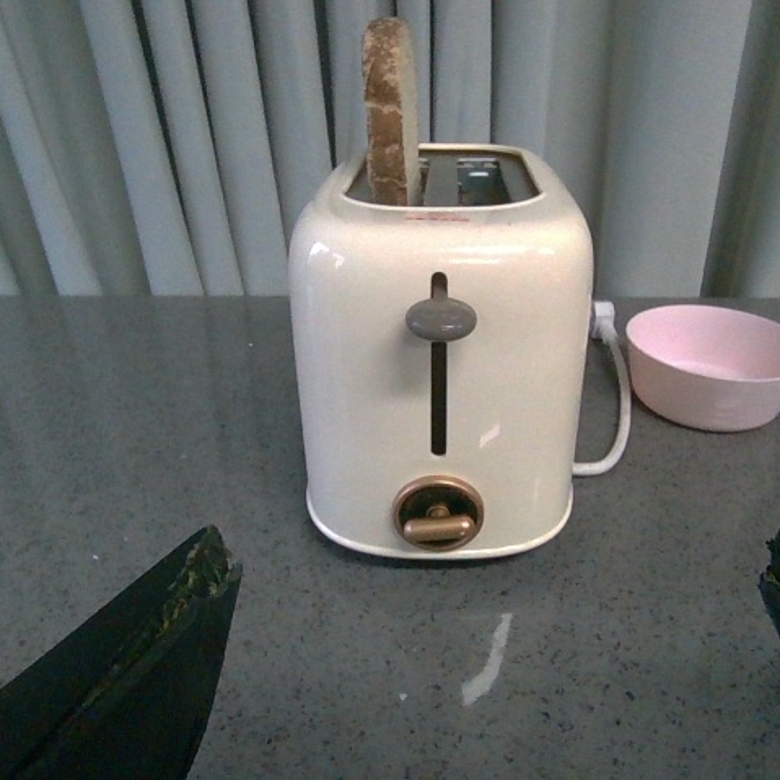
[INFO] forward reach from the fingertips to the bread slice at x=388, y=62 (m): 0.237
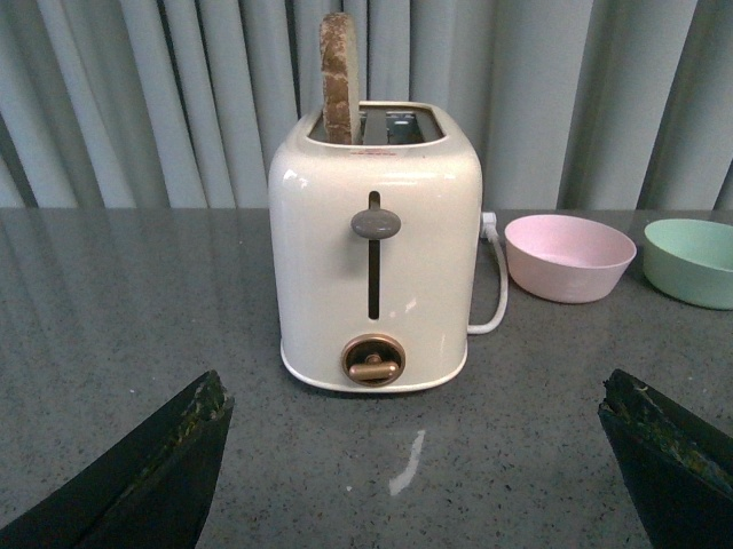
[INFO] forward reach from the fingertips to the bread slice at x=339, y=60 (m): 0.237
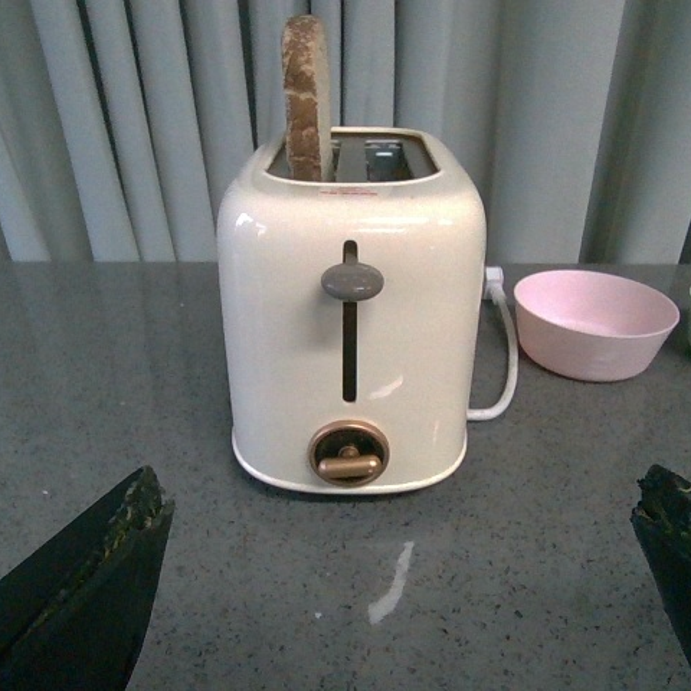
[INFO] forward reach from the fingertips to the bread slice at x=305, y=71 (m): 0.237
